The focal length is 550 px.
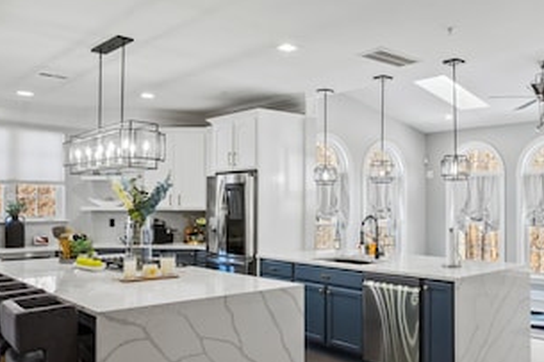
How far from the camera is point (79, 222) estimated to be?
761 centimetres

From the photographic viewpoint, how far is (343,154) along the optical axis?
26.7 feet

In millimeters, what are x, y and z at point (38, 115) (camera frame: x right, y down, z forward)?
(-2855, -809, 7389)

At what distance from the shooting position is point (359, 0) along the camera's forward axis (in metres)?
3.46

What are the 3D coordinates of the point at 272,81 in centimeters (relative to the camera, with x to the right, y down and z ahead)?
(3, -102, 577)

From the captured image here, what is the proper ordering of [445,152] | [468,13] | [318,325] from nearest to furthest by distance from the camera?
[468,13] → [318,325] → [445,152]

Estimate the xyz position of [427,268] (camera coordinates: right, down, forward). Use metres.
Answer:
(1.30, 0.73, 4.43)

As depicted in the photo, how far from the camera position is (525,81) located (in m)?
6.31

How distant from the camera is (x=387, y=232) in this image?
869cm

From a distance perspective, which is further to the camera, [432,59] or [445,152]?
[445,152]

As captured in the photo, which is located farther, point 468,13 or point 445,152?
point 445,152

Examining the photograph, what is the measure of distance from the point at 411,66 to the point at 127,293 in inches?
126

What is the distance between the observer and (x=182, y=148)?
7.50m

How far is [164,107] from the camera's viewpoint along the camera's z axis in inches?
299

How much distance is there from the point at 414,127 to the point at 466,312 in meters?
5.56

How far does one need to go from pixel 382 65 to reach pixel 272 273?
2449 millimetres

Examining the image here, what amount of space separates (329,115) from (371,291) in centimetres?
390

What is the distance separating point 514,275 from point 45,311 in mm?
3478

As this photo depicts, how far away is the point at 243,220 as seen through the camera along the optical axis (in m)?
6.24

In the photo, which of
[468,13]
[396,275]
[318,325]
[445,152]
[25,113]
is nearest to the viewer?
[468,13]

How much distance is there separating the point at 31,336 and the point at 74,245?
240 centimetres

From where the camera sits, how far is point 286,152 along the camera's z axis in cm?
639
